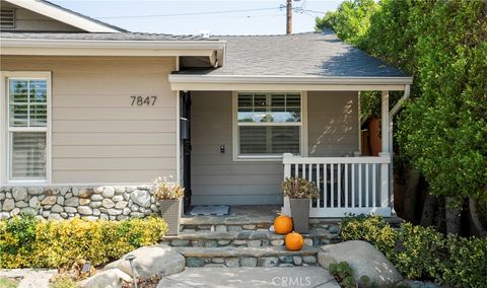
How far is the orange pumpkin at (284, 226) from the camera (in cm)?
532.4
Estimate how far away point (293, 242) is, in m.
5.002
